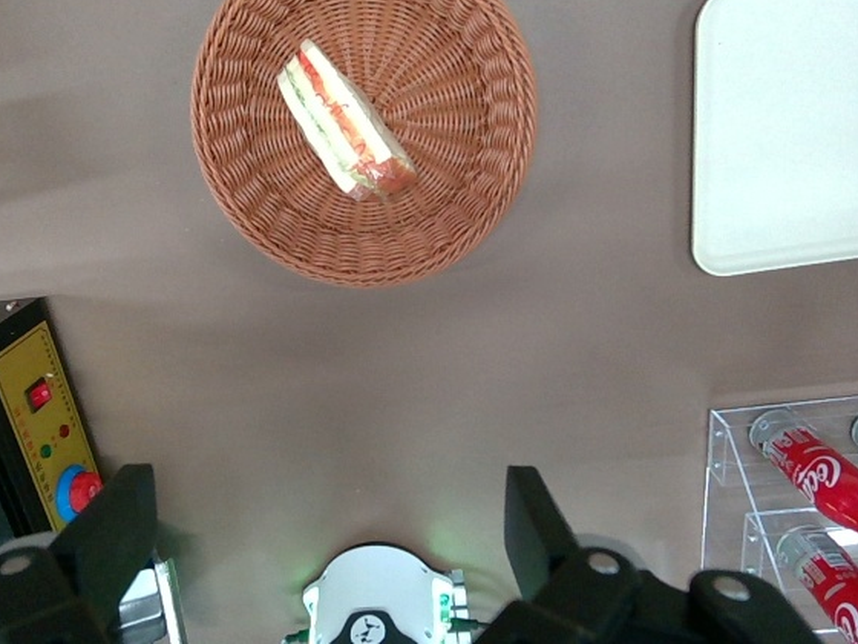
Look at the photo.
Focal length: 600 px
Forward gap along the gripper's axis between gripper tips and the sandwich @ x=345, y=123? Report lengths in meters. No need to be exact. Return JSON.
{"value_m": 0.32}

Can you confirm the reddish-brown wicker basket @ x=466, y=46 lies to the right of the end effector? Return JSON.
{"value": true}

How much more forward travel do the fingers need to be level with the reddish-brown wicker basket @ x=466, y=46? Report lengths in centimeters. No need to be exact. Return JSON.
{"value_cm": 39}

